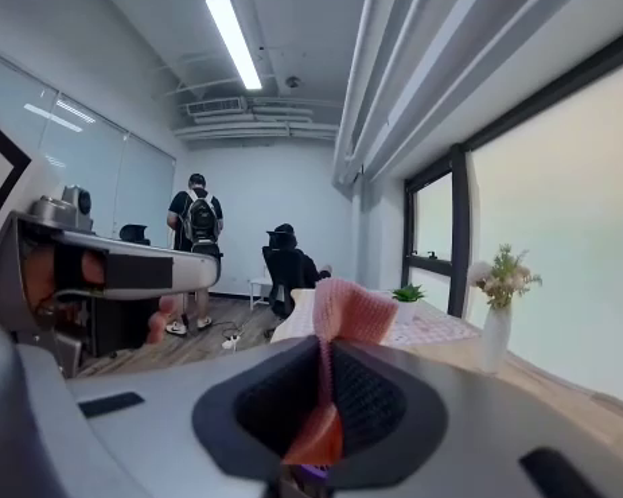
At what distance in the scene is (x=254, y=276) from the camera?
131.64 inches

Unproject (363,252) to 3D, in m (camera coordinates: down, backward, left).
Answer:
(0.053, -2.905, -0.765)

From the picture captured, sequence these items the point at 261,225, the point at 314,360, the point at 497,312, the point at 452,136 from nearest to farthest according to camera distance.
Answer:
the point at 314,360, the point at 497,312, the point at 452,136, the point at 261,225

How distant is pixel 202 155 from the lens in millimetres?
3377

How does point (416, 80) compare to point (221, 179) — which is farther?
point (221, 179)

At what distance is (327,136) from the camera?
9.544ft

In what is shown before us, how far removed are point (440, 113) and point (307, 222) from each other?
249.3 cm

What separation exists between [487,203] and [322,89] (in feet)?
9.079

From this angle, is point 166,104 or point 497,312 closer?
point 497,312

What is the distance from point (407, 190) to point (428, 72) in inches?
55.58

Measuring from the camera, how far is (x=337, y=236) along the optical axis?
320.4 centimetres

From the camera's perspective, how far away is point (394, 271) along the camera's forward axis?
2180 mm

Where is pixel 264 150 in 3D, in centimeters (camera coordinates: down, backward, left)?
(-171.1, -329.3, 84.1)

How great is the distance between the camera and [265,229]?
10.867 feet

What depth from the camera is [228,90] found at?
259.4 cm

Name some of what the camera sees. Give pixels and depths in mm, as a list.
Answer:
- pink cloth (357, 307): 113 mm

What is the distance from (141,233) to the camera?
1934 mm

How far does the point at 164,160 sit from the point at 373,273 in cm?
377.7
